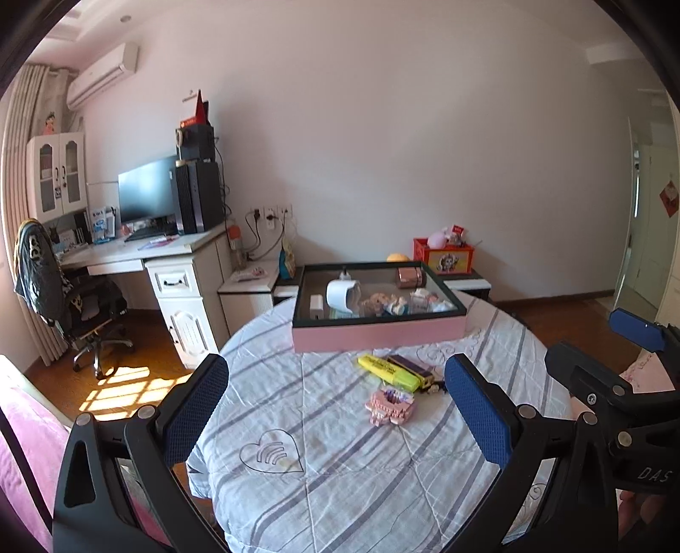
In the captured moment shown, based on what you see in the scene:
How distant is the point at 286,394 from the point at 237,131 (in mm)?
1491

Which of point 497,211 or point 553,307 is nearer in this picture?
point 497,211

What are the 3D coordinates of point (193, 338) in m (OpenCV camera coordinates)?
(-0.729, 0.298, 1.189)

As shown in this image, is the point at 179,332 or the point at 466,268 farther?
the point at 466,268

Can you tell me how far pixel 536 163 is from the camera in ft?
4.272

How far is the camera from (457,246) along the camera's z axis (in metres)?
1.413

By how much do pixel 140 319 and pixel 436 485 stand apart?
231.9 cm

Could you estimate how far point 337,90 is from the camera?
1.201 m

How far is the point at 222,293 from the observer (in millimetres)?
1252

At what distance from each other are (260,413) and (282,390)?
46mm

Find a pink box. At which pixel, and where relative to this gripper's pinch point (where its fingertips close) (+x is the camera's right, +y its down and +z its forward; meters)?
(378, 336), offset (0.067, 0.050, 0.254)

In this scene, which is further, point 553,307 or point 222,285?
point 553,307

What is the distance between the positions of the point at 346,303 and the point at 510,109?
5.994 feet

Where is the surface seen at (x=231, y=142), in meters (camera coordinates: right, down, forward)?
(-0.603, -0.810, 1.300)

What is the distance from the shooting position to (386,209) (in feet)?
4.807

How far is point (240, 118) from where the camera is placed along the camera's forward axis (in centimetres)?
124.7

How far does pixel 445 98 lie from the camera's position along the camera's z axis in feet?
3.920

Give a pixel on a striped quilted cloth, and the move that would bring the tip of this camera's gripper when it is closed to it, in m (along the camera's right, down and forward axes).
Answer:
(340, 468), offset (0.006, 0.150, 0.079)

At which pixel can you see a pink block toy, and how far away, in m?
(391, 406), 0.261 m

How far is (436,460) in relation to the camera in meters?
0.206

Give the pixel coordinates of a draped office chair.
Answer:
(64,298)

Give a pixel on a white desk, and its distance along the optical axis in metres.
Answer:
(170, 255), 1.022 metres

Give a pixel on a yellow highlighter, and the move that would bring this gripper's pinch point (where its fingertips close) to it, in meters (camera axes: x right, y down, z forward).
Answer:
(387, 372), offset (0.068, 0.084, 0.188)
